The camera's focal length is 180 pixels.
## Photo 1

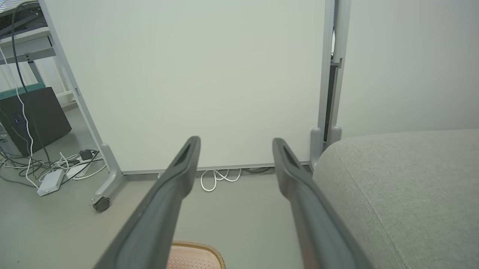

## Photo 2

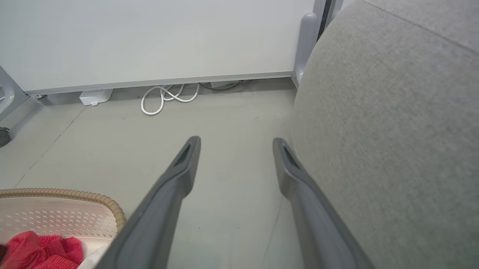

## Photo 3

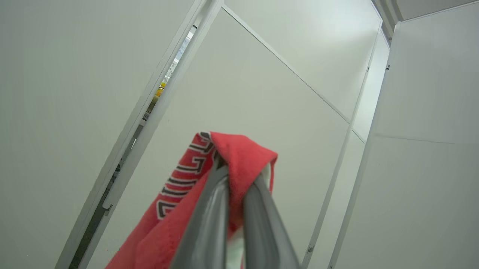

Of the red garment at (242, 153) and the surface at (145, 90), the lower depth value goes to the red garment at (242, 153).
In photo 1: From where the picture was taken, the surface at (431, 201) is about 239 millimeters away.
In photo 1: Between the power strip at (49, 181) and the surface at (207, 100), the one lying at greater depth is the power strip at (49, 181).
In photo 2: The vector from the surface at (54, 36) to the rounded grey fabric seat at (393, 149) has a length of 755 millimeters.
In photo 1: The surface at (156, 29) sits 618 millimeters from the camera.
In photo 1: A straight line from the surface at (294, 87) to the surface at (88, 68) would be 798 millimeters long.
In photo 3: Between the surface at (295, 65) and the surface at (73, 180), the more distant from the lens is the surface at (295, 65).
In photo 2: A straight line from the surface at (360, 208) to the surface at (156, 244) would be 140 millimeters long.
